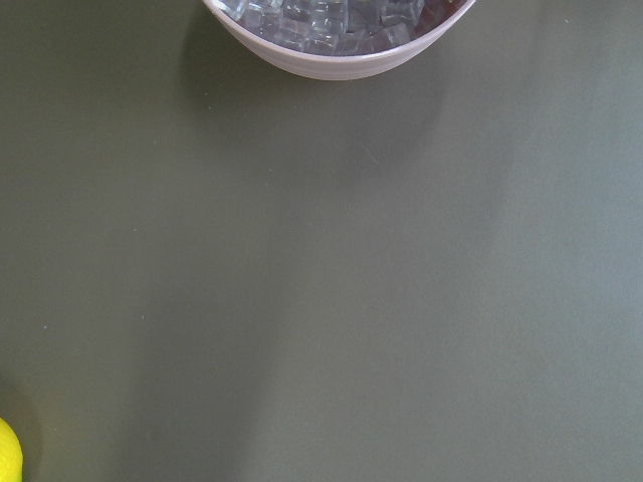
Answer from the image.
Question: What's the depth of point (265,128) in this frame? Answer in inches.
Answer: 13.9 inches

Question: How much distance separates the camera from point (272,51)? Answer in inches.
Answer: 10.4 inches

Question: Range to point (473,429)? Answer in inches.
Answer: 13.0 inches

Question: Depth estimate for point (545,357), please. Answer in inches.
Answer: 13.2 inches

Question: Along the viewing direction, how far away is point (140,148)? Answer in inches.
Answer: 13.8 inches

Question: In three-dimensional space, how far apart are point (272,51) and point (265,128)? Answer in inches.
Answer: 3.6 inches

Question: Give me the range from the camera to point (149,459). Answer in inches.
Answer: 12.9 inches

